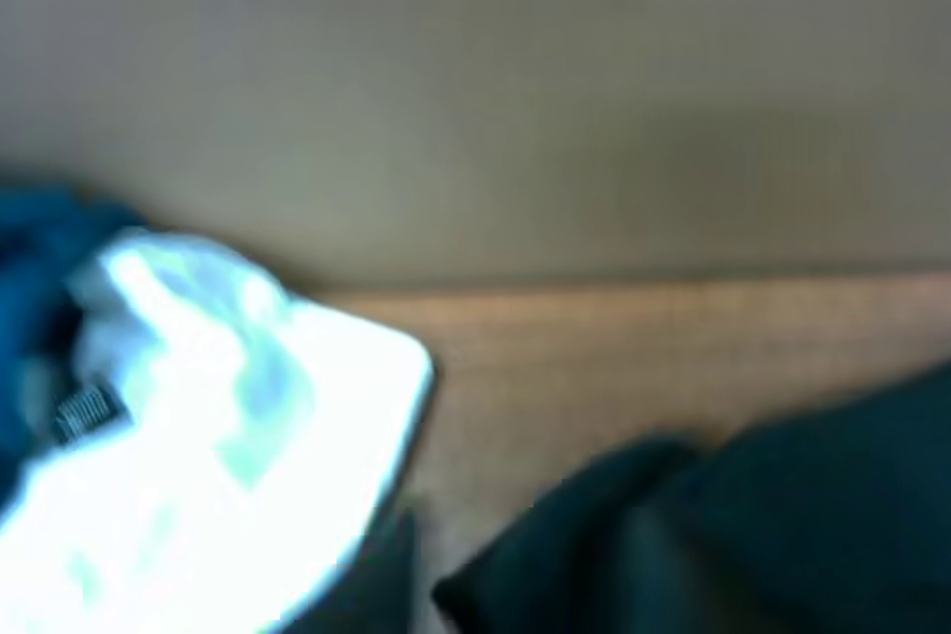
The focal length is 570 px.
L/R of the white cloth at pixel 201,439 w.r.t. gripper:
left
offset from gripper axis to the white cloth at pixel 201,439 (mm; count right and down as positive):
(-90, 26)
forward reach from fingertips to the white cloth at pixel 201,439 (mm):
53
